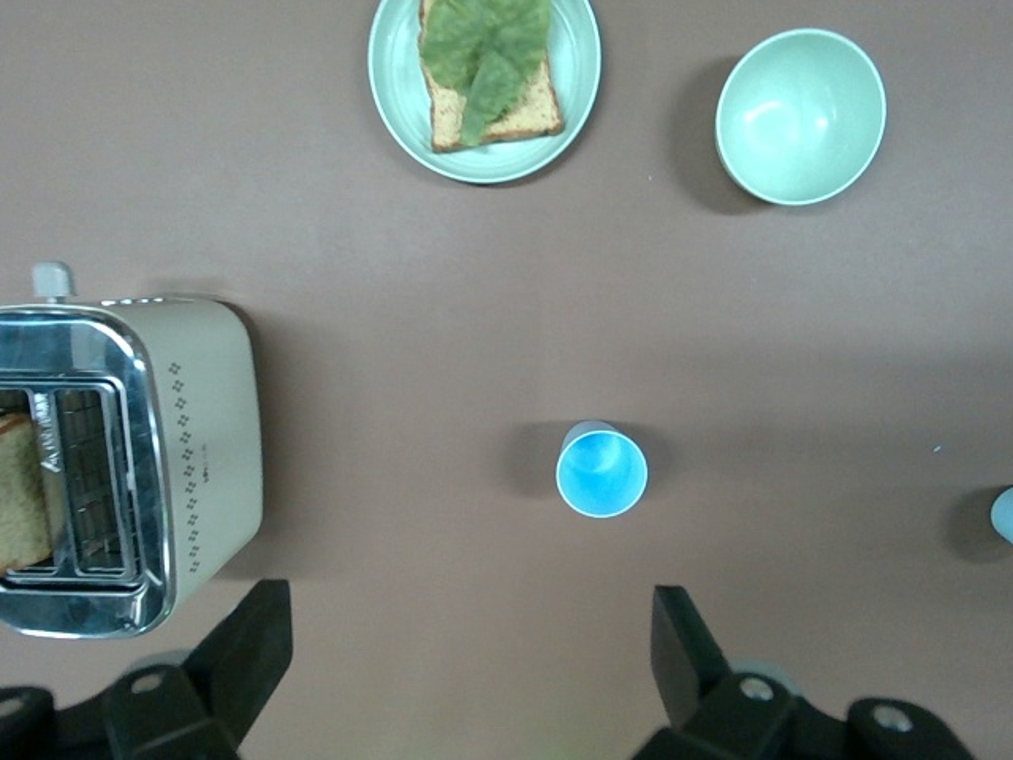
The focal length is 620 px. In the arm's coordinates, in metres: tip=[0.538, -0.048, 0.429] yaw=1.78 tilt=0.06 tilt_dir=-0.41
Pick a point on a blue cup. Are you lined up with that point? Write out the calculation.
Blue cup: at (599, 467)
Spot straight below the gripper: (517, 389)
Offset right in the picture ~ 0.077 m
Offset up in the picture ~ -0.075 m
Picture right, in the arm's axes = (cos(yaw), sin(yaw)) = (cos(1.78), sin(1.78)) = (-0.208, 0.978)
Picture up, in the arm's axes = (-sin(yaw), cos(yaw)) = (-0.978, -0.208)
Move = offset right * picture right + offset up * picture up = 0.077 * (-0.208, 0.978) + (-0.075) * (-0.978, -0.208) = (0.057, 0.091) m
Target = tip + move = (0.538, -0.048) + (0.057, 0.091) = (0.595, 0.043) m
Length of the move = sqrt(0.057**2 + 0.091**2) = 0.107 m
Lined up (within 0.02 m)? 0.107 >= 0.02, so no
